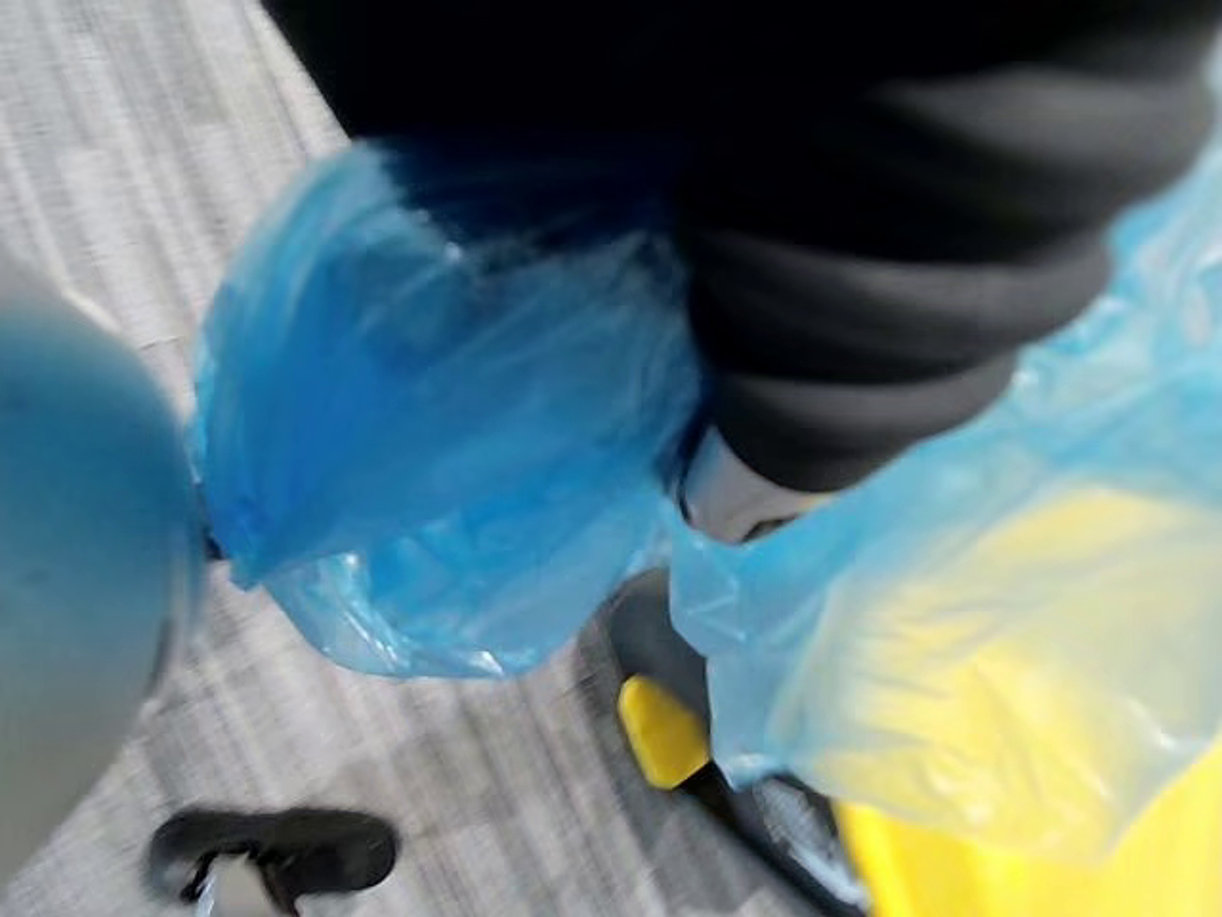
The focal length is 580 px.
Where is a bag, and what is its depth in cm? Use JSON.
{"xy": [451, 377], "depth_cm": 7.9}
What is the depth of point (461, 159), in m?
0.067
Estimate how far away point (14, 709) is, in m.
0.100
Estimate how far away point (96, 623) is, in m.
0.113
